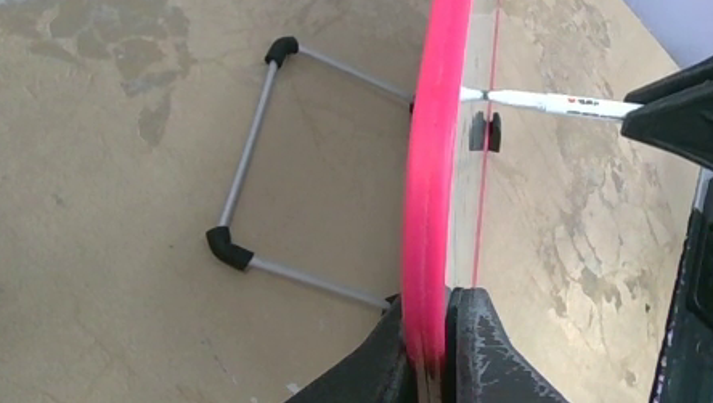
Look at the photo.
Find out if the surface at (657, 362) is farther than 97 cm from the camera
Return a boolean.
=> False
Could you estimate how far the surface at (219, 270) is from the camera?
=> About 35.4 cm.
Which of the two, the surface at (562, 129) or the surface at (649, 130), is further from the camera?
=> Probably the surface at (562, 129).
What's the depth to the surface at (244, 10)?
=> It's roughly 43.5 cm from the lens.
